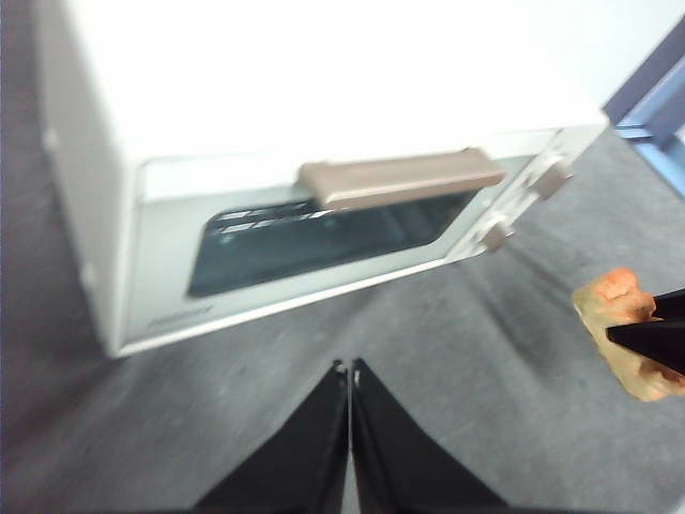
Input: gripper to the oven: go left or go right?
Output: left
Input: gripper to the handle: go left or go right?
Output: right
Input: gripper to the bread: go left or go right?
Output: right
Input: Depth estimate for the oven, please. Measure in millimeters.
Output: 238
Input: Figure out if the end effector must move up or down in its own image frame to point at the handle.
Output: up
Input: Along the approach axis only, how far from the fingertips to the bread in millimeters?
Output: 231
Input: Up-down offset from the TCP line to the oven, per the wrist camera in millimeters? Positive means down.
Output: -47
